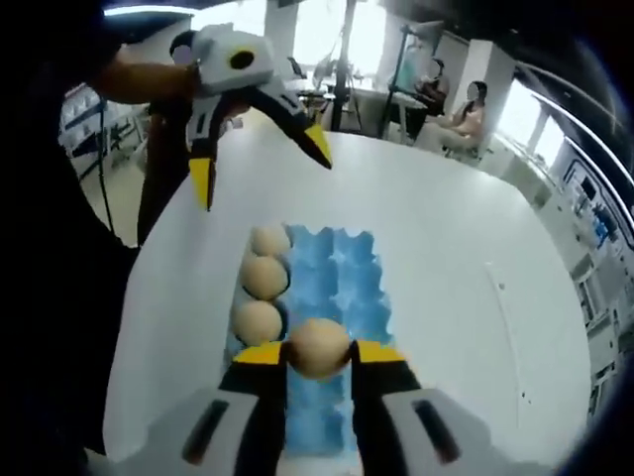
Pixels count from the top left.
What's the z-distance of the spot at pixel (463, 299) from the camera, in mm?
235
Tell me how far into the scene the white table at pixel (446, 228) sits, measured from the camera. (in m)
0.326
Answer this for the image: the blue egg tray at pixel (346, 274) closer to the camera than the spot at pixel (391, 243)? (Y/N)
Y
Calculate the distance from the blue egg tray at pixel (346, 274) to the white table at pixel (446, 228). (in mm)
237
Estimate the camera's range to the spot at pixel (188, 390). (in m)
0.137
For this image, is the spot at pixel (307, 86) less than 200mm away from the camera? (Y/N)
N
